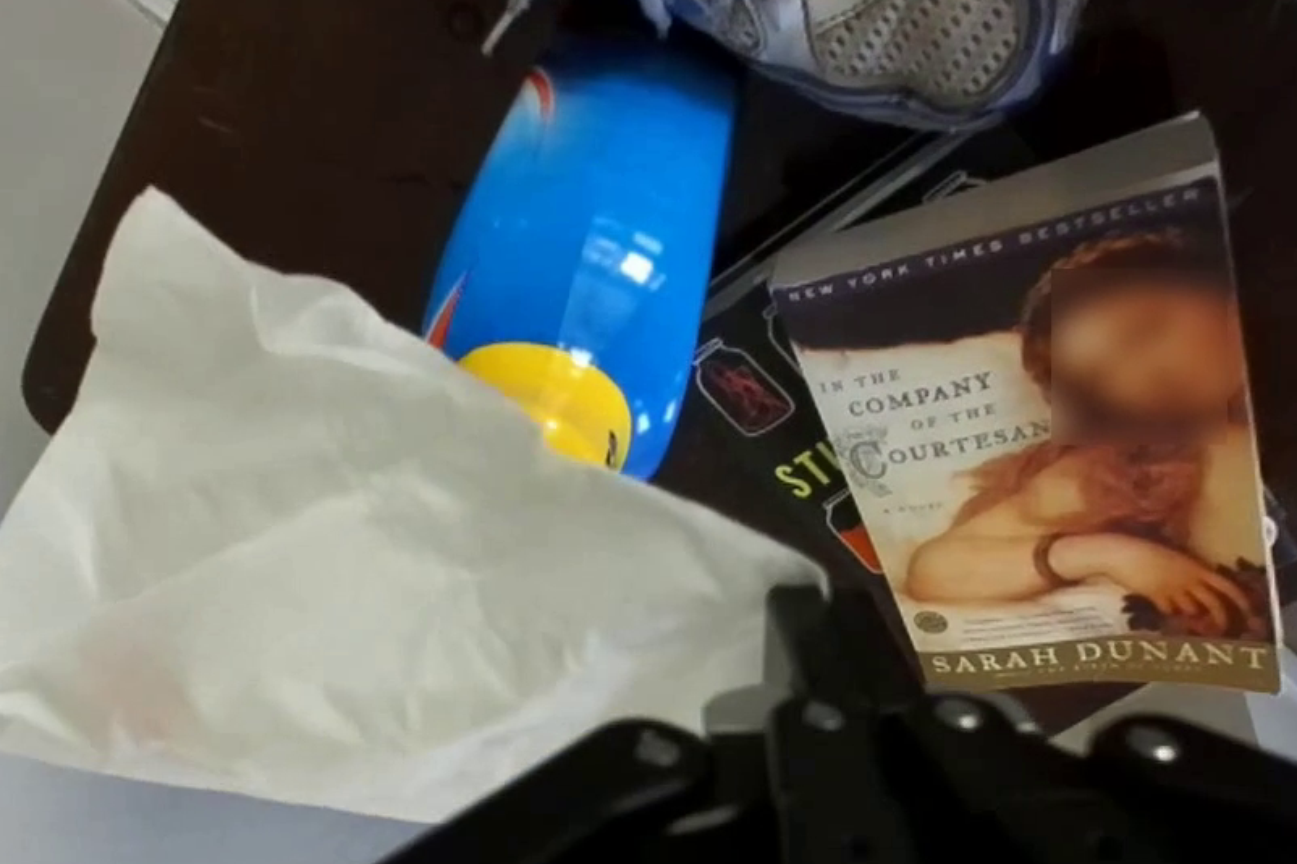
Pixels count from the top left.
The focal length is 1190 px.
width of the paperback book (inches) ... 5
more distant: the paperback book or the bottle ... paperback book
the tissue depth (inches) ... 8
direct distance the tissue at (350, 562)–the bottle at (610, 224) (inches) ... 6
